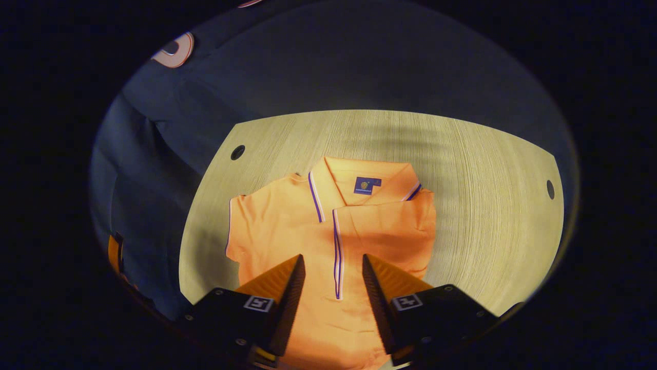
Input: Estimate the camera's range to point (421, 77). Roughly is fine.
Output: 17 centimeters.
Input: How far does point (442, 265) lie from the point of view of this shot? Roughly is fine.
Output: 16 centimeters.
Input: Give me the depth of point (427, 221). Roughly is fine.
Output: 18 centimeters.
Input: What's the range from the camera to point (320, 264)? Roughly is fine.
Output: 20 centimeters.
Input: Report the point-to-point distance between point (320, 264) and point (271, 158). Roughly is fine.
Output: 26 centimeters.
Input: Point (313, 305) is how far from the camera? Roughly is fine.
Output: 17 centimeters.
